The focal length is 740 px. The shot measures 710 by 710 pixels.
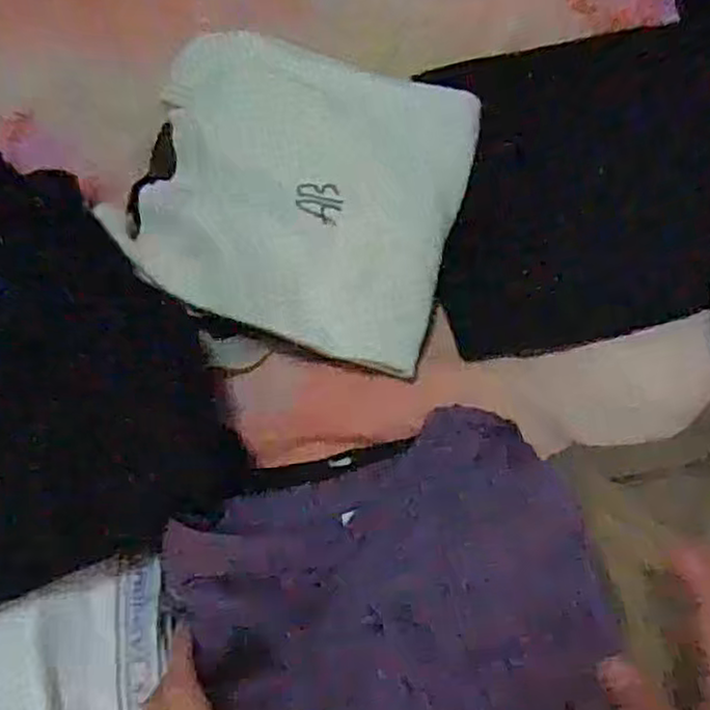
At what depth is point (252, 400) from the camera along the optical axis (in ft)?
1.790

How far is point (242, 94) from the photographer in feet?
1.906

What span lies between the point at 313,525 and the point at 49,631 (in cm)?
17.5

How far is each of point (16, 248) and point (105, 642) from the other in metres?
0.261

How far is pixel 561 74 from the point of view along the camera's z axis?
2.103 feet

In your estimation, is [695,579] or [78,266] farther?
[78,266]

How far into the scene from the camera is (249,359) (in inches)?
21.83

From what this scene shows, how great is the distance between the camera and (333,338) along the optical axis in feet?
1.754

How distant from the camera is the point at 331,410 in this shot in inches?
21.57

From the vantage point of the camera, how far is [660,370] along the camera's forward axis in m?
0.535

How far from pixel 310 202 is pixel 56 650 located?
343 mm

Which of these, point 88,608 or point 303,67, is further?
point 303,67

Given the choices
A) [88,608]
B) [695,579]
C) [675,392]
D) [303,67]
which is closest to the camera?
[695,579]

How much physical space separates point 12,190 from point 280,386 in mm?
224

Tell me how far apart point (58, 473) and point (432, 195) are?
1.073ft

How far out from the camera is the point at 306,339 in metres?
0.532

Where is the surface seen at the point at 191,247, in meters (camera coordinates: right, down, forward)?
(-0.118, -0.077, 0.536)

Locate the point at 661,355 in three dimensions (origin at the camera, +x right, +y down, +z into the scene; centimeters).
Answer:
(22.2, 0.0, 54.0)

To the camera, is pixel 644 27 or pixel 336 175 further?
pixel 644 27

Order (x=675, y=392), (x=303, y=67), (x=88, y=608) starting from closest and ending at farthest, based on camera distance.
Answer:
(x=88, y=608), (x=675, y=392), (x=303, y=67)

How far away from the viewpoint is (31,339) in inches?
19.65

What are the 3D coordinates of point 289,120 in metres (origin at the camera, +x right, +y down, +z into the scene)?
(-0.051, -0.179, 0.571)

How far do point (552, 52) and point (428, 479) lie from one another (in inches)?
15.22
